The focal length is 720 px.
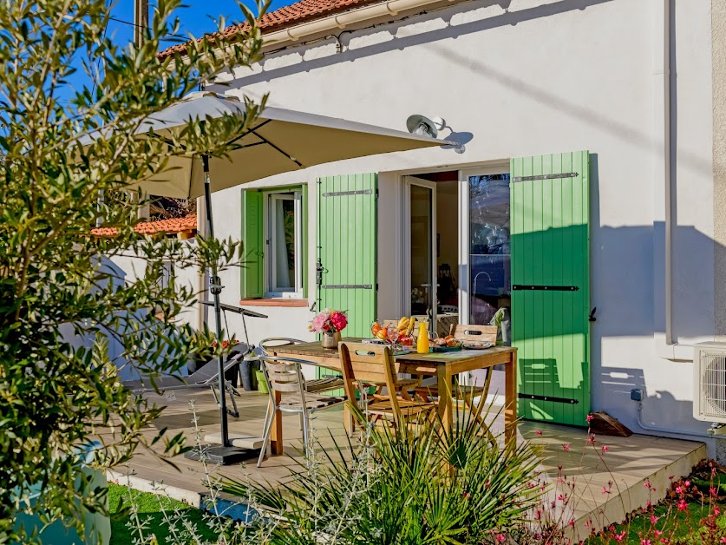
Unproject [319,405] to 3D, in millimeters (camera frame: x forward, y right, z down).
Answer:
(4856, -294, 903)

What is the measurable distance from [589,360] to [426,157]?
2.52 m

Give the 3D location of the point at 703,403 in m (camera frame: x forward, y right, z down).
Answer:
(5.12, 2.45, 0.94)

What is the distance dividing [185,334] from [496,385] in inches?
226

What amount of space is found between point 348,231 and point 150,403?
263cm

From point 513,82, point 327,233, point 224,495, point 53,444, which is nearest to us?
point 53,444

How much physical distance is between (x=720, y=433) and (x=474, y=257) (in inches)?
106

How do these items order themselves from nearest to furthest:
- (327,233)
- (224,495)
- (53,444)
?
(53,444) → (224,495) → (327,233)

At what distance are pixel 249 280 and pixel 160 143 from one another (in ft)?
24.5

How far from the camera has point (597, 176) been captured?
6.06 metres

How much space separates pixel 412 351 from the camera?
5031 mm

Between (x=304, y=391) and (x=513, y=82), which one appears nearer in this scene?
(x=304, y=391)

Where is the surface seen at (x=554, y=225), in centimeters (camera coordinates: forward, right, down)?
(618, 166, -41)

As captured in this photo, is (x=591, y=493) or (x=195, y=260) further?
(x=591, y=493)

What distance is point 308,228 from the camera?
815cm

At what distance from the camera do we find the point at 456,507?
269 centimetres

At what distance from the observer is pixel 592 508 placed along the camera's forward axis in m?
3.97

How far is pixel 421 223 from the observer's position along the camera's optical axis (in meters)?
7.88

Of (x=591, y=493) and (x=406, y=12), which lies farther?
(x=406, y=12)

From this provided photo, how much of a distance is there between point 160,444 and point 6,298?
15.2 feet

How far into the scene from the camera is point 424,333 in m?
4.98

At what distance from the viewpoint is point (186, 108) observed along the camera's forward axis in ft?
13.7

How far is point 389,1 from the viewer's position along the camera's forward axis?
23.2 ft
